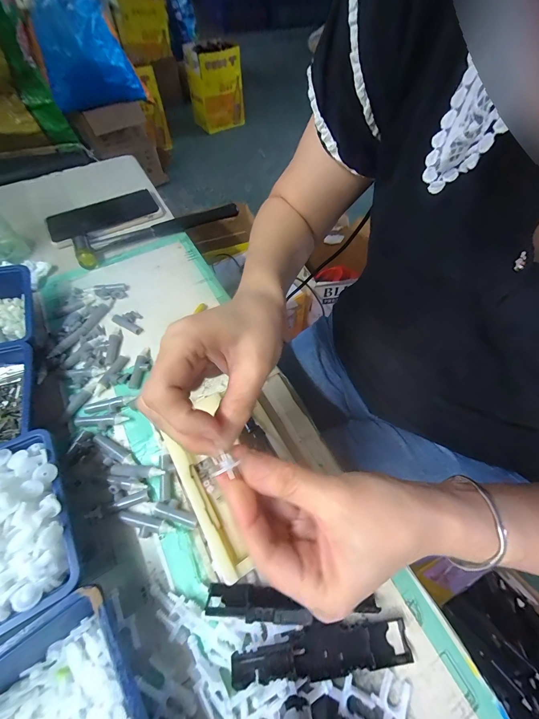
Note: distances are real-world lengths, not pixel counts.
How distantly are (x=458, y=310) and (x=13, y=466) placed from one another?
0.34 metres

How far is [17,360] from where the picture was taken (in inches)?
11.14

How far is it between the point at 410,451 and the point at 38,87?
835mm

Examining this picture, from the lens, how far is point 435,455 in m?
0.30

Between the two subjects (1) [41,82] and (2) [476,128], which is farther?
(1) [41,82]

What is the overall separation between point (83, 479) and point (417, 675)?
290 mm

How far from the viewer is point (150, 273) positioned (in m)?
0.39

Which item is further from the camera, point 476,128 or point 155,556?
point 155,556

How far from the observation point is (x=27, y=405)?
272 millimetres

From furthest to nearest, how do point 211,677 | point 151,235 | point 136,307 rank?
point 151,235 → point 136,307 → point 211,677

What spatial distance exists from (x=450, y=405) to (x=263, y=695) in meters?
0.26

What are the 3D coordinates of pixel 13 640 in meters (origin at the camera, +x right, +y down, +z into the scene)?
(-0.146, 0.159, 0.162)

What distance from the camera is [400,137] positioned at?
0.623ft

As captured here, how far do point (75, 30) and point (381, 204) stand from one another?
6.009 ft

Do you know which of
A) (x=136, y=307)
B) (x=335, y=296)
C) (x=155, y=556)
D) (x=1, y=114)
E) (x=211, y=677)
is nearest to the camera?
(x=211, y=677)

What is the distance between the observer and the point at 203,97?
5.990ft

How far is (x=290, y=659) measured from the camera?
0.19m

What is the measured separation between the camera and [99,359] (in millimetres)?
314

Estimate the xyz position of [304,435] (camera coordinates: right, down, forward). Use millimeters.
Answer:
(34, 73, 274)

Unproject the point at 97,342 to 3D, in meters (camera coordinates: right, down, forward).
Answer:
(-0.195, -0.019, 0.324)

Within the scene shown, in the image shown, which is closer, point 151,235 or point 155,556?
point 155,556

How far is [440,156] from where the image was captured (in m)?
0.16

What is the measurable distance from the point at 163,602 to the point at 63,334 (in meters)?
0.28
